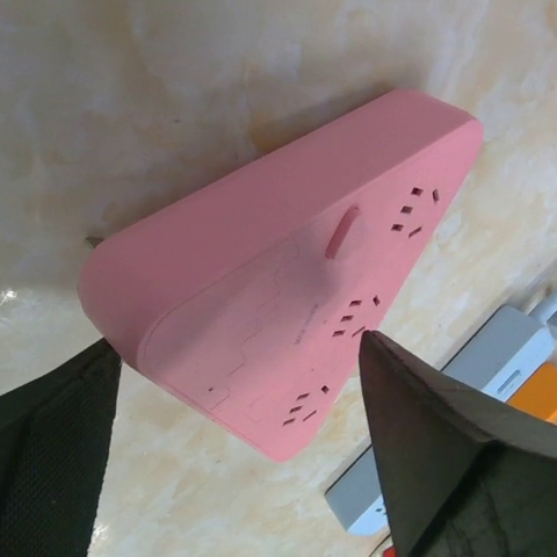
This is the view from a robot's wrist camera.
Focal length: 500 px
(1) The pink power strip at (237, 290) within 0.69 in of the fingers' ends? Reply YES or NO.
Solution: NO
